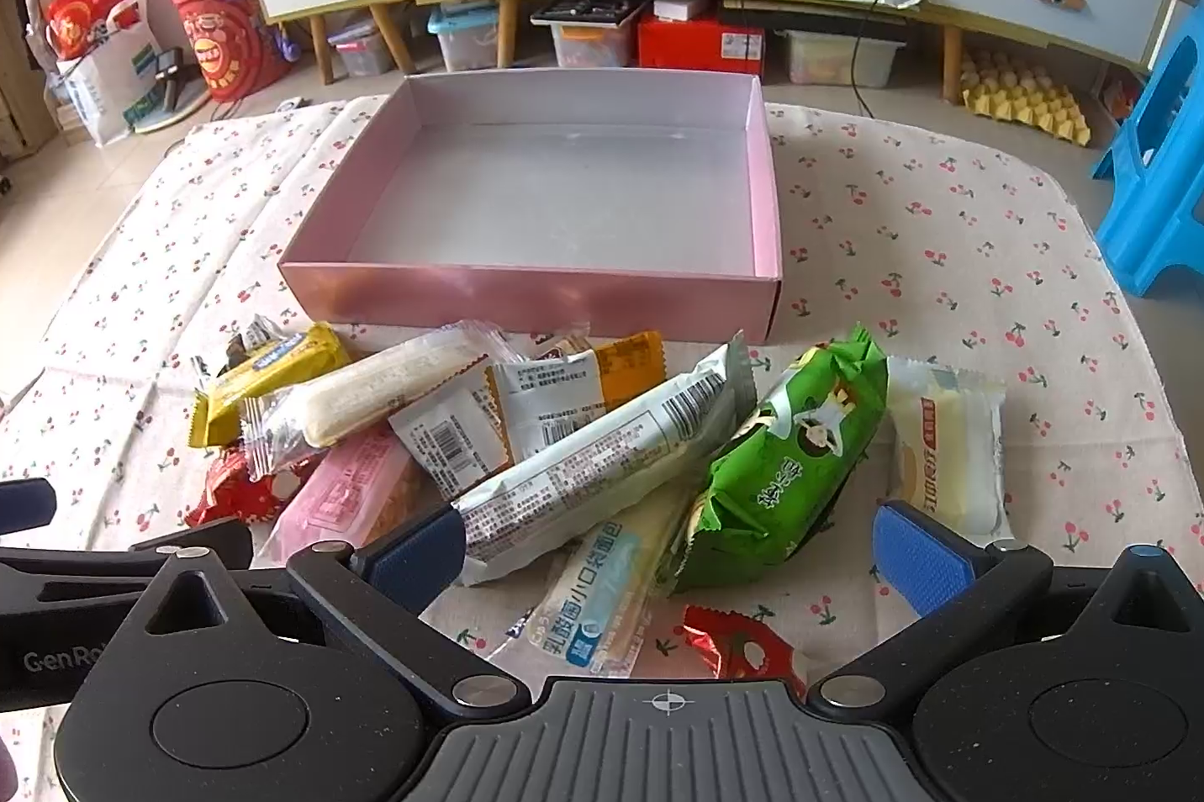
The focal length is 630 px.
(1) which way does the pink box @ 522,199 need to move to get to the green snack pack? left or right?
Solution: right
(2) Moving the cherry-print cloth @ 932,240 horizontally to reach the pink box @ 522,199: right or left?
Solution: left
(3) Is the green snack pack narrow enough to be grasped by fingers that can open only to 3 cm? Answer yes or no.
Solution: No
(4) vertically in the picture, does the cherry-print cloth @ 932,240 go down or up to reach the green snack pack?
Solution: down
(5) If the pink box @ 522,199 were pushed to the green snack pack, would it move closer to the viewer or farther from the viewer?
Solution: closer
